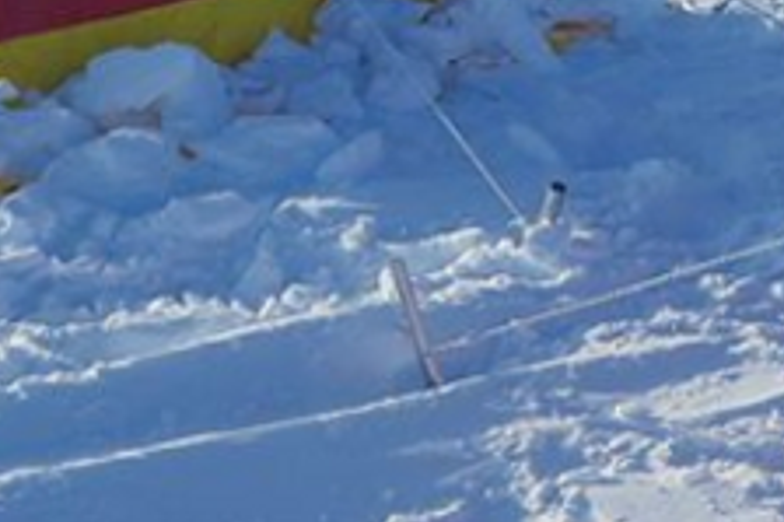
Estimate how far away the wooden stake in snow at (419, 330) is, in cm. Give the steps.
Edge pixels: (393, 256), (435, 388)
True size ≈ 36.0 cm
Size in the image = √((435 - 393)² + (388 - 256)²) = 139 px
Focal length ≈ 2430 px
Depth = focal length × true size / size in the image = 2430 × 36.0 / 139 = 629.4 cm
